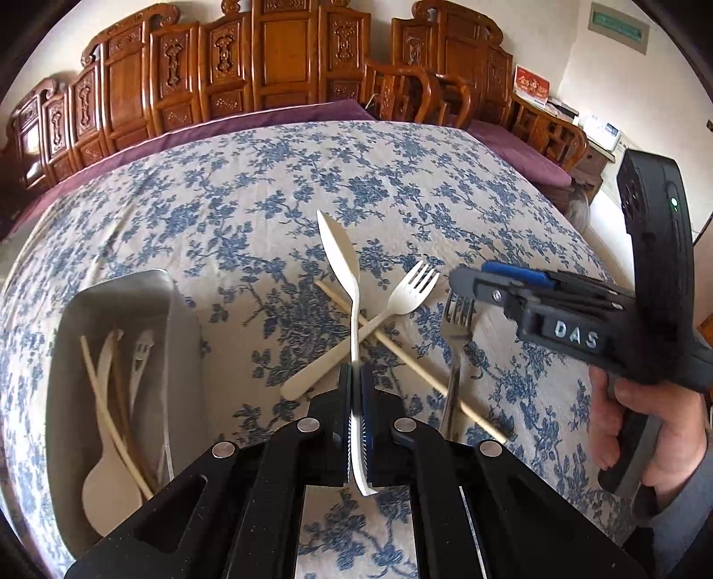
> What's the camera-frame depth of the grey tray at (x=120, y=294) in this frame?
Seen from the camera, the grey tray at (x=120, y=294) lies at a depth of 154 mm.
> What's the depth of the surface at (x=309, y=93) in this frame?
Seen from the camera, the surface at (x=309, y=93) lies at a depth of 862 mm.
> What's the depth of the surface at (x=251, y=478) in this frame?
Seen from the camera, the surface at (x=251, y=478) lies at a depth of 63 mm.
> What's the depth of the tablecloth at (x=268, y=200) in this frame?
Seen from the camera, the tablecloth at (x=268, y=200) lies at a depth of 290 mm.
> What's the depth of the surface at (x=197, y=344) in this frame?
Seen from the camera, the surface at (x=197, y=344) lies at a depth of 176 mm.
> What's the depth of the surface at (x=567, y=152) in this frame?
Seen from the camera, the surface at (x=567, y=152) lies at a depth of 832 mm.
